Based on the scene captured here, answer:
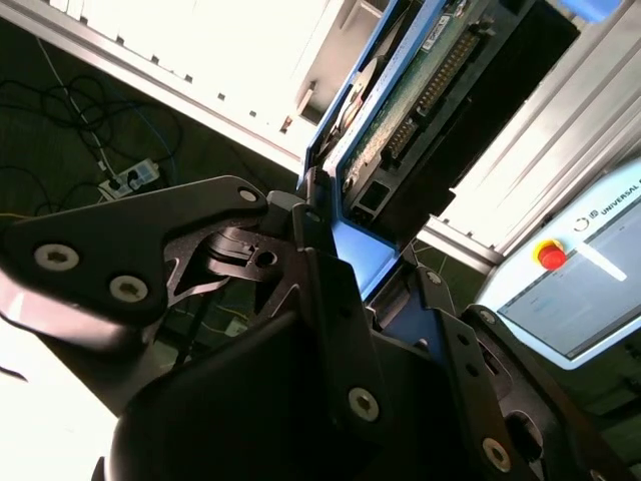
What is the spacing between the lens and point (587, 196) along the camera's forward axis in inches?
18.13

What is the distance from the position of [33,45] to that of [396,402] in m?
1.57

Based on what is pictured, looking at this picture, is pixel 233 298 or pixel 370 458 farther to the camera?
pixel 233 298

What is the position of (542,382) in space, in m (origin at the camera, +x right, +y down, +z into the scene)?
(0.058, 0.037, 0.102)

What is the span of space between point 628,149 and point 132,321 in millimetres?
574

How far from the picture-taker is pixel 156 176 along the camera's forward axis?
1.40 metres

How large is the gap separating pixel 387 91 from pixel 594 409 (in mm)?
2408

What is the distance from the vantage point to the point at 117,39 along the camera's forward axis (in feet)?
1.40

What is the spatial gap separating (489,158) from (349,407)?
47.5 cm

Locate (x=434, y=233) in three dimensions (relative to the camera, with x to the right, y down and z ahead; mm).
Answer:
(155, -6, 532)

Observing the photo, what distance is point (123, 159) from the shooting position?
137.9 cm

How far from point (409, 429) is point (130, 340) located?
0.05 m

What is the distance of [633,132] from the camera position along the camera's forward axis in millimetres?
453

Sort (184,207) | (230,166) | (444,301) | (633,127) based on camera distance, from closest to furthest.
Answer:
(184,207) < (444,301) < (633,127) < (230,166)

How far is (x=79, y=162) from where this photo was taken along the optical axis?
1.39 m

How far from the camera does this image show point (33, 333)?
0.06 metres

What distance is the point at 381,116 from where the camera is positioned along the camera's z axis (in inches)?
5.69

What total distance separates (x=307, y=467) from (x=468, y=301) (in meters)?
1.75

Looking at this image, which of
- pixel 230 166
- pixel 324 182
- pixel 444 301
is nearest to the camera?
pixel 444 301

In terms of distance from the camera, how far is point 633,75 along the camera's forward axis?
423mm

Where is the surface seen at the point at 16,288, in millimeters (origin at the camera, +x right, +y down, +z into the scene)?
(-47, 8, 61)

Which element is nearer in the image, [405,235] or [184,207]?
[184,207]

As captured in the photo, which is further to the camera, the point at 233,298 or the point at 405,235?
the point at 233,298
